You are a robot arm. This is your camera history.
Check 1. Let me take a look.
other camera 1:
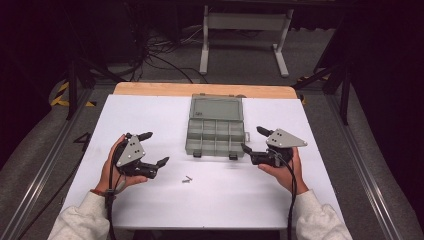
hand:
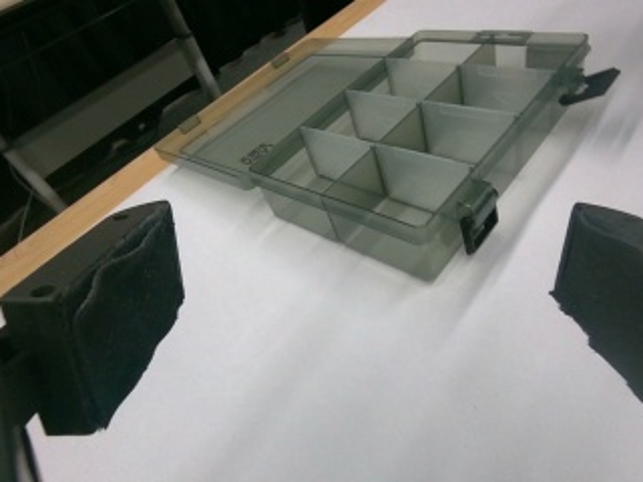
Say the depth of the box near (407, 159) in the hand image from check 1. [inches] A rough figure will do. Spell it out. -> nine inches
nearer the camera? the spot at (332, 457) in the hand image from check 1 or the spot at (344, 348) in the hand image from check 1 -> the spot at (332, 457) in the hand image from check 1
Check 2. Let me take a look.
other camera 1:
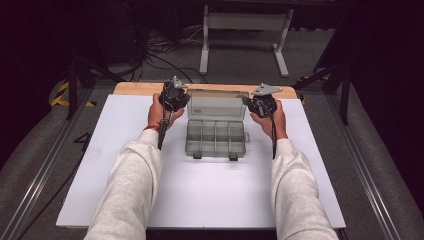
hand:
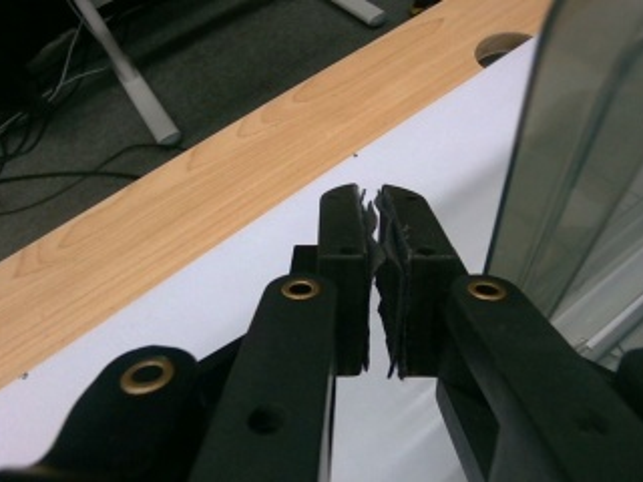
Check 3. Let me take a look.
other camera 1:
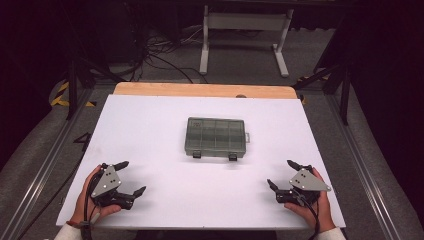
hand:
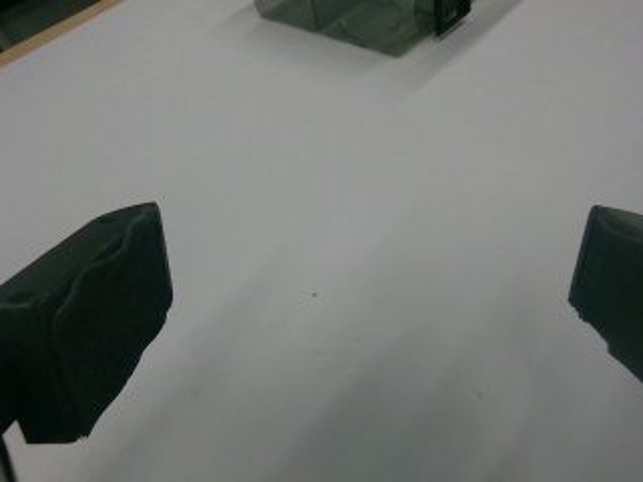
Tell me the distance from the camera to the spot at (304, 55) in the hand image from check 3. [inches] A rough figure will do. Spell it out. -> ten inches
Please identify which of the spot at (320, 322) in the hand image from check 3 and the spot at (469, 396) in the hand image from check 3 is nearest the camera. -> the spot at (469, 396) in the hand image from check 3
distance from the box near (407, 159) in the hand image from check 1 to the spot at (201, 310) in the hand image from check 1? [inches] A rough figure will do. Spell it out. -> six inches
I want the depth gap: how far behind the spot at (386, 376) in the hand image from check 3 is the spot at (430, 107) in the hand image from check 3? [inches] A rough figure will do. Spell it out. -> three inches
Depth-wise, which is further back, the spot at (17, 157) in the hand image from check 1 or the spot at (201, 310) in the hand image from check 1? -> the spot at (17, 157) in the hand image from check 1
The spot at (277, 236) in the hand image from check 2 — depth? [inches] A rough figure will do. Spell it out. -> nine inches
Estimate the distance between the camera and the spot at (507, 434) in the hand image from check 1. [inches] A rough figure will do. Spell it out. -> six inches
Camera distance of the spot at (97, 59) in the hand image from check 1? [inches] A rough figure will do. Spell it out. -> sixty-five inches
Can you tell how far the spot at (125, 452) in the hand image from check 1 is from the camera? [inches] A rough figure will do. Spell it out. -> eight inches
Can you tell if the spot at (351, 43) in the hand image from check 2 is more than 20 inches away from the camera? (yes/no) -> yes
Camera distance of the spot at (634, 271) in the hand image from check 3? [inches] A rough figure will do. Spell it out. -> three inches
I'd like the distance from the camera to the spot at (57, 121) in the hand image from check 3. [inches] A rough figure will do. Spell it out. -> eleven inches
